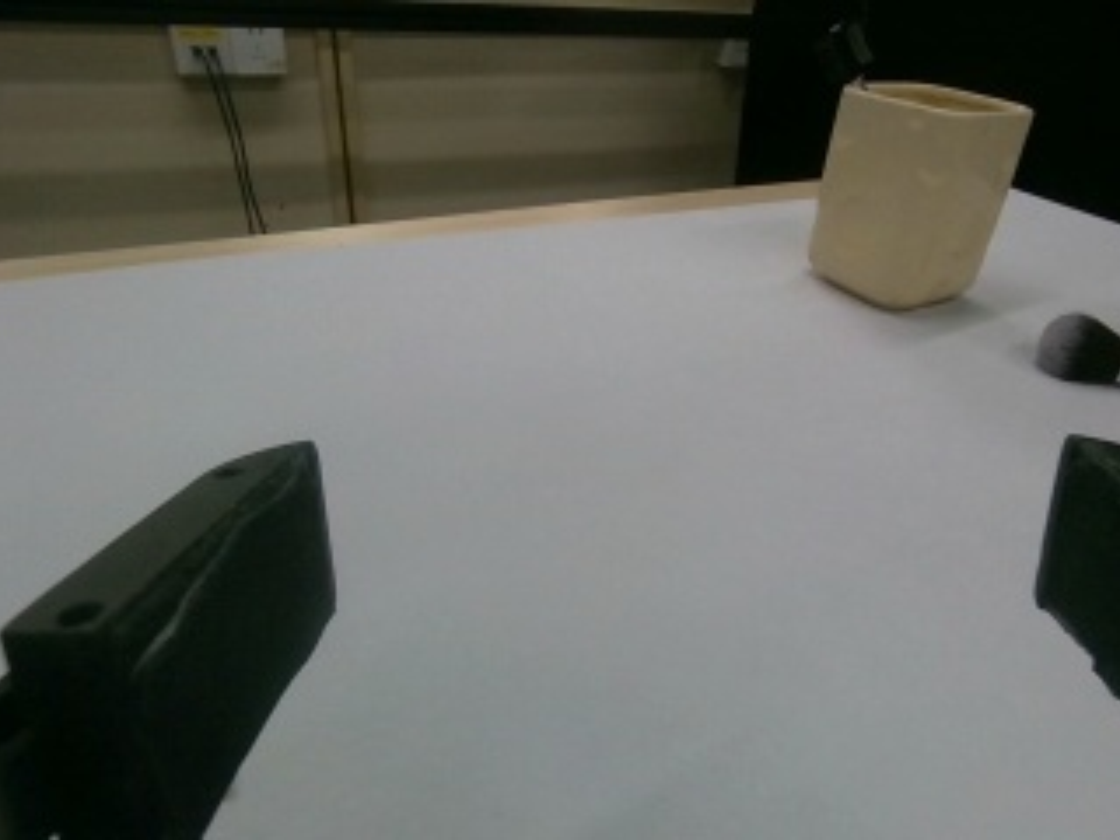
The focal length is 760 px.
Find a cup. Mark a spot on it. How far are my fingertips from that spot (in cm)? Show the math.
Where the fingertips would meet: at (675, 471), depth ~ 11.4 cm
Cup: at (918, 194), depth ~ 39.1 cm
Ahead = object depth - fingertip depth = 39.1 - 11.4 = 27.7 cm
Right of the fingertips ~ 14.9 cm
Down from the fingertips ~ -12.5 cm
Total distance = sqrt(ahead**2 + right**2 + down**2) = sqrt(27.7**2 + 14.9**2 + (-12.5)**2) = 33.8 cm
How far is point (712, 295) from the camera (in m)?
0.43
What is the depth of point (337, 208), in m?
1.50
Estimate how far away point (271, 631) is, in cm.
7.9
